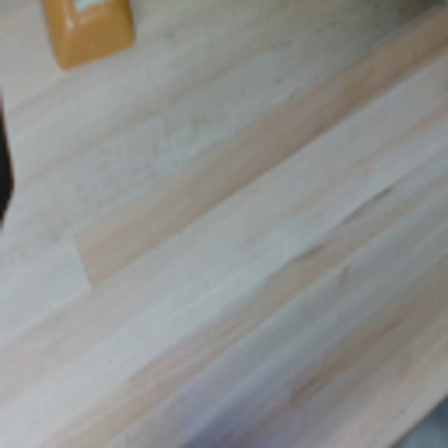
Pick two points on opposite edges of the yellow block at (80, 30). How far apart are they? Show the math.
Actual size ≈ 4.4 cm
Edges: (52, 35), (131, 22)
Size in pixels = √((131 − 52)² + (35 − 22)²) = 80 px
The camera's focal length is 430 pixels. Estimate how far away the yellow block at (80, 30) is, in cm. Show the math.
Depth = focal length × actual size ÷ size in pixels = 430 × 4.4 ÷ 80 = 23.7 cm
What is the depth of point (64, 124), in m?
0.278
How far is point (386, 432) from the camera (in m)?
0.543
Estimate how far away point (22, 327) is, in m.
0.304
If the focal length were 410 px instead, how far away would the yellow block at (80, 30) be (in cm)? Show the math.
Depth = focal length × actual size ÷ size in pixels = 410 × 4.4 ÷ 80 = 22.6 cm
